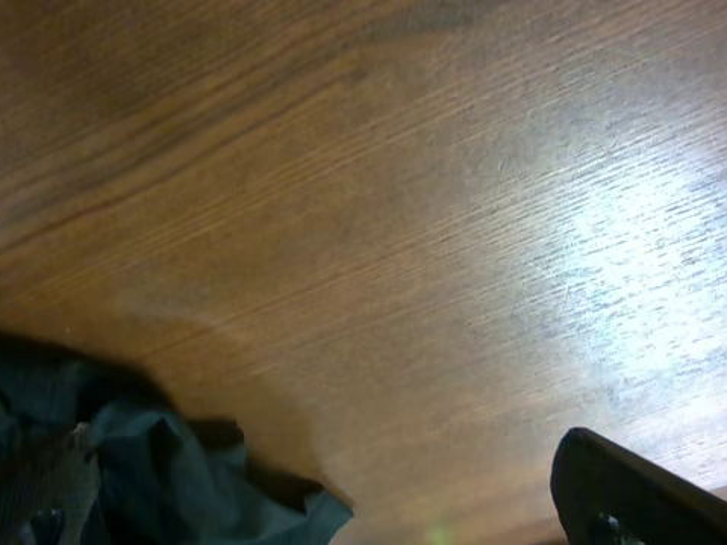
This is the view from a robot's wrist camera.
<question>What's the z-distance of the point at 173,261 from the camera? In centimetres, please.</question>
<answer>Around 22 cm.</answer>
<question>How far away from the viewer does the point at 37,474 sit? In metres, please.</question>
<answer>Maybe 0.07 m.</answer>
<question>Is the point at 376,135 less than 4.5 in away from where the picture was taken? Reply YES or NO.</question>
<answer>NO</answer>
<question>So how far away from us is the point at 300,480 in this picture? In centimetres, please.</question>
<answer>It's roughly 28 cm from the lens.</answer>
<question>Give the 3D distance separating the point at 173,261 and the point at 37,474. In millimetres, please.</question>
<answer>Close to 152 mm.</answer>
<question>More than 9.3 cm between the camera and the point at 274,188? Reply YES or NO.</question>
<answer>YES</answer>
